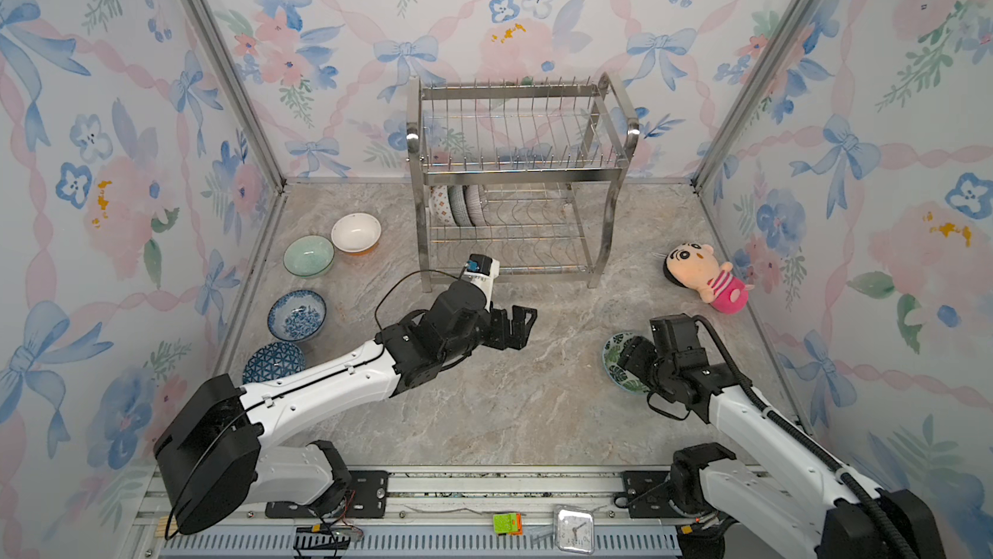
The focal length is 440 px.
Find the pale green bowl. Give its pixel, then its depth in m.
(306, 256), 1.039 m
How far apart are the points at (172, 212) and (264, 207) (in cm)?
39.7
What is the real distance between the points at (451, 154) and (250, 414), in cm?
87.5
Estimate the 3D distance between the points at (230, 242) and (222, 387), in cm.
69.5
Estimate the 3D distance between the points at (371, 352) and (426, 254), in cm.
36.7
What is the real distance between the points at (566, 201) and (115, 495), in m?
1.066
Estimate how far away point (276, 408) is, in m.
0.450
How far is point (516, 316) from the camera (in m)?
0.695
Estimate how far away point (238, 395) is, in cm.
44.7
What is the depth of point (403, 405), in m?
0.852
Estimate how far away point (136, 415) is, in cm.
72.7
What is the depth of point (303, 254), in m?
1.036
